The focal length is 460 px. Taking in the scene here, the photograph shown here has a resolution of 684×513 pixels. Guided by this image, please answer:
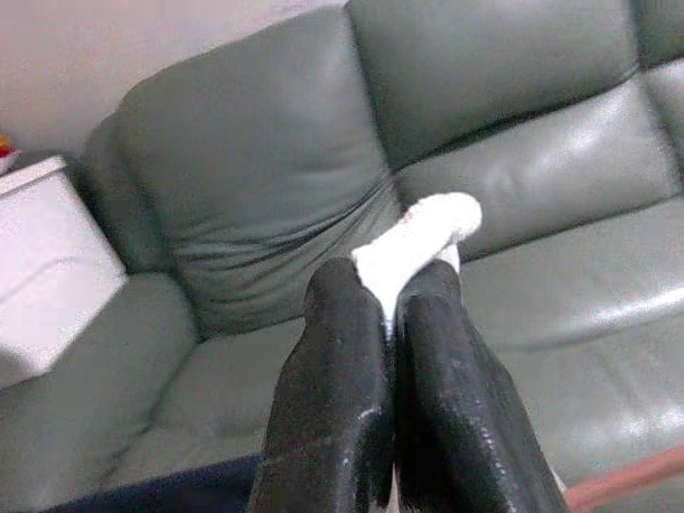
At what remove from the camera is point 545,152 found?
90.9 centimetres

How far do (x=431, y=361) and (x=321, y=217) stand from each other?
0.882 m

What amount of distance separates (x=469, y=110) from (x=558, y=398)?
1.996 feet

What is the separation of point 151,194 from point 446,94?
2.145 ft

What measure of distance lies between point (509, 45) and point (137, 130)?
0.777 metres

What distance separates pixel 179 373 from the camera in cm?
89.0

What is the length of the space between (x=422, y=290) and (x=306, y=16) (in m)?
1.008

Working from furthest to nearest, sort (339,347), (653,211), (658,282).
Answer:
1. (653,211)
2. (658,282)
3. (339,347)

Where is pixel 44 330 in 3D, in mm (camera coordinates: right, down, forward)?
(-522, 131, 795)

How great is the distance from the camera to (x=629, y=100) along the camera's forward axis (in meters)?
0.922

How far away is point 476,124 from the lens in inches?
37.61

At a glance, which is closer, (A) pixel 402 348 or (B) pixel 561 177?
(A) pixel 402 348

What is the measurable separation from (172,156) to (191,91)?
137mm

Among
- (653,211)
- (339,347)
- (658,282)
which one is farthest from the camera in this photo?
(653,211)

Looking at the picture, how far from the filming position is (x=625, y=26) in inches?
35.32

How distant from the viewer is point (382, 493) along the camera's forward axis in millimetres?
62

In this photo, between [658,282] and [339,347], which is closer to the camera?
[339,347]

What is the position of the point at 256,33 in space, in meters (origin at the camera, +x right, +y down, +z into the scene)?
(-0.177, -0.465, 0.936)

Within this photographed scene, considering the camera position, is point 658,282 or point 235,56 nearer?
point 658,282

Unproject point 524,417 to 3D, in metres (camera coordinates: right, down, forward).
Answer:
(0.026, 0.023, 0.064)

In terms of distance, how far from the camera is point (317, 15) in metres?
0.946

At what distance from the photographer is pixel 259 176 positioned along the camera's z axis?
0.917 metres

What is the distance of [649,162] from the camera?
0.893 meters
